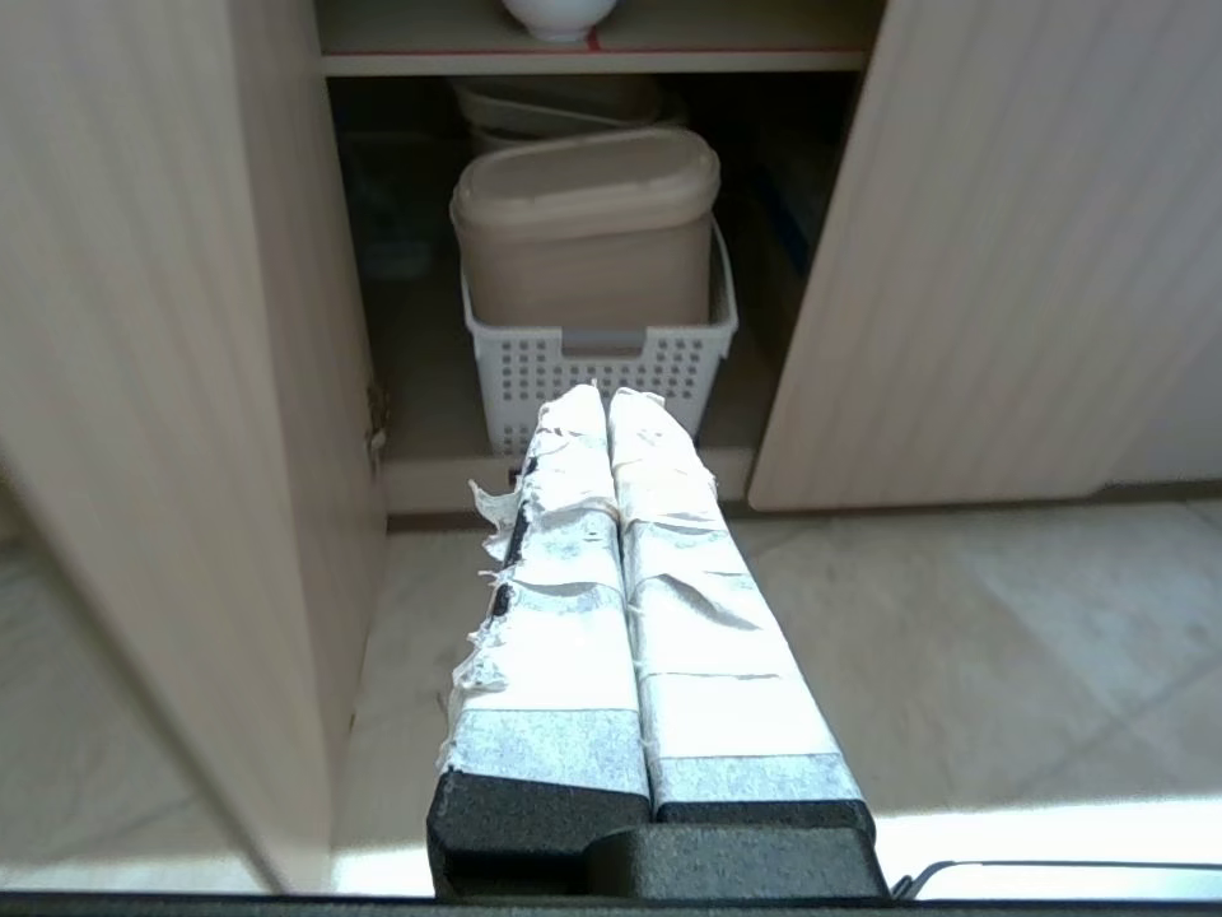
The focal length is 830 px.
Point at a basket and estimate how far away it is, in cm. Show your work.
Position in the image: (537, 361)
Edges: (479, 370), (736, 325)
Size in the image = √((736 - 479)² + (370 - 325)²) = 261 px
True size ≈ 24.8 cm
Depth = focal length · true size / size in the image = 830 · 24.8 / 261 = 78.9 cm
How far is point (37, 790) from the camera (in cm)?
74.2
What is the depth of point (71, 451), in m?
0.306
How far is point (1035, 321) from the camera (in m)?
0.750
